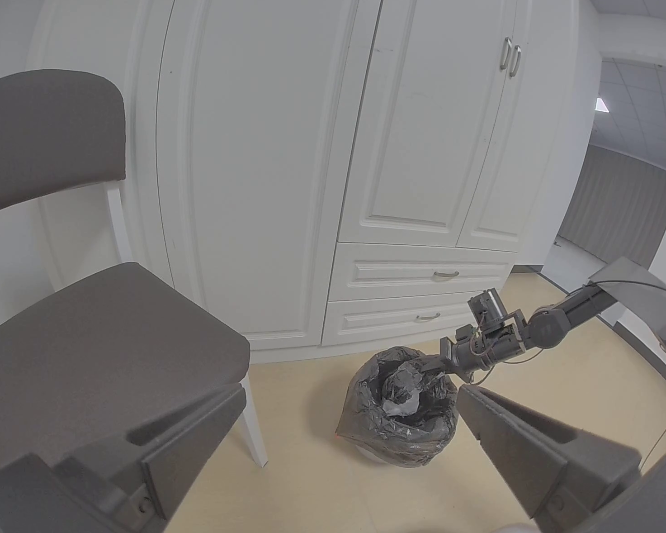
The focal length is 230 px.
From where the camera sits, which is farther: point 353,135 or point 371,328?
point 371,328

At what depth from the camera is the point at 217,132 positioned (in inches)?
15.40

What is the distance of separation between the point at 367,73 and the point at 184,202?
1.504 ft

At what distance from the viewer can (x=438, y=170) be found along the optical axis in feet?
1.784

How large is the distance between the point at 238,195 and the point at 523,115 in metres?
0.835

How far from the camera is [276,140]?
43.0 centimetres

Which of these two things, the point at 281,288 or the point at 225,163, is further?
the point at 281,288

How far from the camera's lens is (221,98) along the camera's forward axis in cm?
36.1

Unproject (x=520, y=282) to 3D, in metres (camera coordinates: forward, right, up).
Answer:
(1.667, 1.624, -0.127)

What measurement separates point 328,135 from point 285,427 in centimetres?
72.9

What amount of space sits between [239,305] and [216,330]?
321 millimetres

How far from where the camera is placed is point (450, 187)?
57.7 cm

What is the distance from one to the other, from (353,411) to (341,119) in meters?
0.595

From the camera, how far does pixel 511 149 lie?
558 mm

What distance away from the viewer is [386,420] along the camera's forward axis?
0.385 meters

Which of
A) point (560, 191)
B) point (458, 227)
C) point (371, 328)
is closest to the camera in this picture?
point (458, 227)

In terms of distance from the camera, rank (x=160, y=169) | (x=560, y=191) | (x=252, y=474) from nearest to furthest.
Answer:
(x=160, y=169)
(x=252, y=474)
(x=560, y=191)

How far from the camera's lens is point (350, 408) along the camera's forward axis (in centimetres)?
43.3

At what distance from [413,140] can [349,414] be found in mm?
625

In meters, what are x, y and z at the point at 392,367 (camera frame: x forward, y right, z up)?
(0.532, 0.143, -0.247)

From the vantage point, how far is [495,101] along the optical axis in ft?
1.544

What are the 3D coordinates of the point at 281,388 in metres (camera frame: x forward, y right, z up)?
(0.669, -0.166, -0.376)

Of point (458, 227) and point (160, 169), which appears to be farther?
point (458, 227)
